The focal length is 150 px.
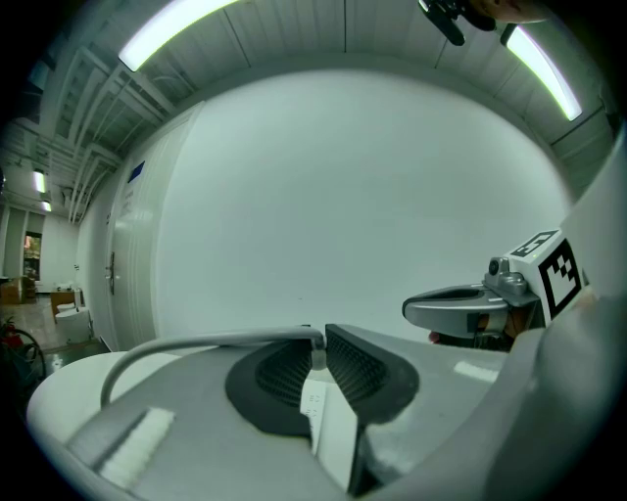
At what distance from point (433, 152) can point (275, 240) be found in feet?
2.088

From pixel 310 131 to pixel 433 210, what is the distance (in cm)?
49.4

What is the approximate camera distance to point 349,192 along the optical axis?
1.349ft

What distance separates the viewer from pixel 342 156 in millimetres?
424

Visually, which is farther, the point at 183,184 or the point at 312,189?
the point at 183,184

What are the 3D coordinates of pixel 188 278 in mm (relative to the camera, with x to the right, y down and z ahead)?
(-465, 104, 443)

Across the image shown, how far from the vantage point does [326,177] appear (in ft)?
1.386

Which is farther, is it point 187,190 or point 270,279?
point 187,190

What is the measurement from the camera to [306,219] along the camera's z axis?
0.417 metres

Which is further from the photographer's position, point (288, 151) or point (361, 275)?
point (288, 151)

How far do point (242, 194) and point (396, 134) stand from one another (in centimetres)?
58.3

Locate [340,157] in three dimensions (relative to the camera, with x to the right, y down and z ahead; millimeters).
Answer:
(80, -299, 425)

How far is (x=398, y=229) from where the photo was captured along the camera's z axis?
386 mm

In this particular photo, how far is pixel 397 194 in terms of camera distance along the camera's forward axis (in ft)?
1.298

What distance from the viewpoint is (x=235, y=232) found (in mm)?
437

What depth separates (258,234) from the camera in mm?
428

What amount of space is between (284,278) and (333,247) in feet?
0.532
